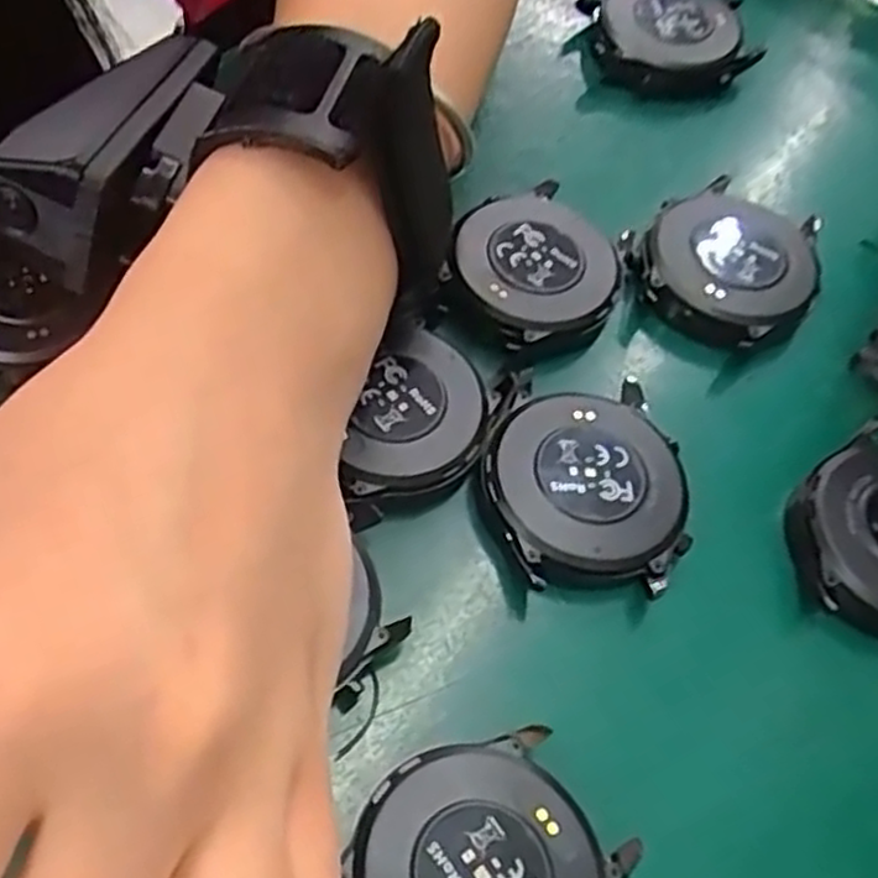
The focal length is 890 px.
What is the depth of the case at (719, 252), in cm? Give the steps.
Edges: (623, 258), (819, 258)
Actual size ≈ 5.2 cm
Size in pixels = 819 - 623 = 196 px
Depth = focal length · actual size / size in pixels = 890 · 5.2 / 196 = 23.6 cm
